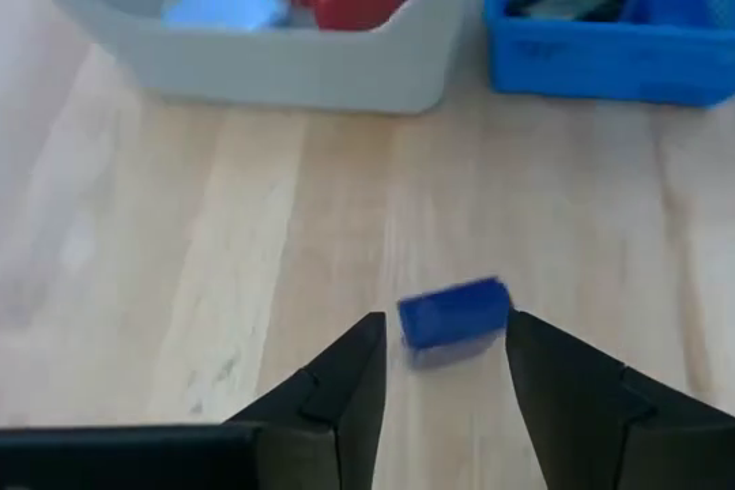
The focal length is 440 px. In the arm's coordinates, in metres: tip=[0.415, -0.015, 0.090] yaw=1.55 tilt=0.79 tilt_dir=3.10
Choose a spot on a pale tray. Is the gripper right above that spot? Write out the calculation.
Pale tray: at (278, 61)
Spot straight below the gripper: (434, 355)
Error right in the image ≈ -0.067 m
Error up in the image ≈ 0.135 m
Image right, in the arm's axes = (cos(yaw), sin(yaw)) = (cos(1.55), sin(1.55)) = (0.021, 1.000)
Image up, in the arm's axes = (-sin(yaw), cos(yaw)) = (-1.000, 0.021)
Move = error right · image right + error up · image up = -0.067 · (0.021, 1.000) + 0.135 · (-1.000, 0.021) = (-0.136, -0.064) m
Target = tip + move = (0.415, -0.015) + (-0.136, -0.064) = (0.279, -0.079) m
Distance to move = √((-0.136)² + (-0.064)²) = 0.150 m
Lined up (within 0.02 m)? 0.150 ≥ 0.02, so no
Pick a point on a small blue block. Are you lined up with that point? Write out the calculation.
Small blue block: at (453, 316)
Spot straight below the gripper: (434, 355)
Error right in the image ≈ 0.007 m
Error up in the image ≈ 0.011 m
Image right, in the arm's axes = (cos(yaw), sin(yaw)) = (cos(1.55), sin(1.55)) = (0.021, 1.000)
Image up, in the arm's axes = (-sin(yaw), cos(yaw)) = (-1.000, 0.021)
Move = error right · image right + error up · image up = 0.007 · (0.021, 1.000) + 0.011 · (-1.000, 0.021) = (-0.011, 0.007) m
Target = tip + move = (0.415, -0.015) + (-0.011, 0.007) = (0.404, -0.008) m
Distance to move = √((-0.011)² + 0.007²) = 0.013 m
Lined up (within 0.02 m)? 0.013 < 0.02, so yes
